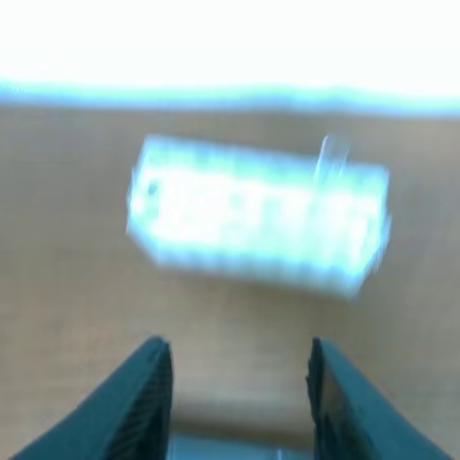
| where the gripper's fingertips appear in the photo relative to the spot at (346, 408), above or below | above |
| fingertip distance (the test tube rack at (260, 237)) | 20.2 cm |
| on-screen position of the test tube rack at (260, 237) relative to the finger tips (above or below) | above |
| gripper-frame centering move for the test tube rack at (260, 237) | right by 1.2 cm; down by 7.0 cm |
